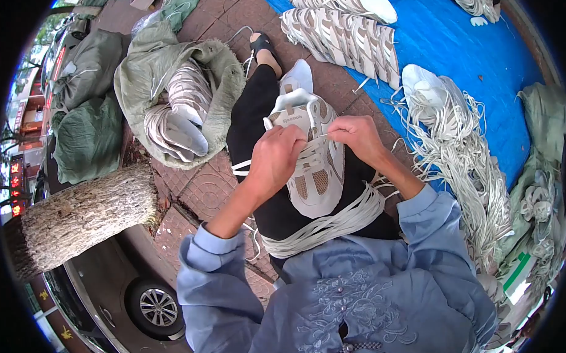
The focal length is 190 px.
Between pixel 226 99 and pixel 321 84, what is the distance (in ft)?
1.175

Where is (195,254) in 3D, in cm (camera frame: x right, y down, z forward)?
(-13.7, 12.0, 25.4)

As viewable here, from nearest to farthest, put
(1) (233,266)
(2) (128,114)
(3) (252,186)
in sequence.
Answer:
1. (3) (252,186)
2. (1) (233,266)
3. (2) (128,114)

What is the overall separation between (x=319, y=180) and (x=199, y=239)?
0.728 ft

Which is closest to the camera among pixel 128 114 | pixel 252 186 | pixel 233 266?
pixel 252 186

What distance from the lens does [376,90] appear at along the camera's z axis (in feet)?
1.907

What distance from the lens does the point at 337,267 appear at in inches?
13.12

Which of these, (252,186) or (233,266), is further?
(233,266)

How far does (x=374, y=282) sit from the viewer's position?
7.98 inches

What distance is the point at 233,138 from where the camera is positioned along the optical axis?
1.196 feet

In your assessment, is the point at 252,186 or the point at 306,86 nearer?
the point at 252,186

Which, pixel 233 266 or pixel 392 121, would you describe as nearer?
pixel 233 266

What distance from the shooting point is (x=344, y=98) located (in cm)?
62.8

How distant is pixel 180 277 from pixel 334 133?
1.167 feet

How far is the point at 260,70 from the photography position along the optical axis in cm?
52.3

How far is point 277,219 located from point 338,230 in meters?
0.133

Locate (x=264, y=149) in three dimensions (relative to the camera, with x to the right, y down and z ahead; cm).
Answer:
(-2.5, -3.5, 24.9)

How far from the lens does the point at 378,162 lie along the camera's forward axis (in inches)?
10.77

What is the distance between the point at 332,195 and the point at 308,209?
4.9cm

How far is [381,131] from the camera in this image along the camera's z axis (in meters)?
0.619

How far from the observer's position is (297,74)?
0.615m

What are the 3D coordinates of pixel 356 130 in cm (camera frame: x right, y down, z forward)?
(10.8, -6.9, 26.0)

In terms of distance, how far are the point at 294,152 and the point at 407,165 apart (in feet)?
1.925
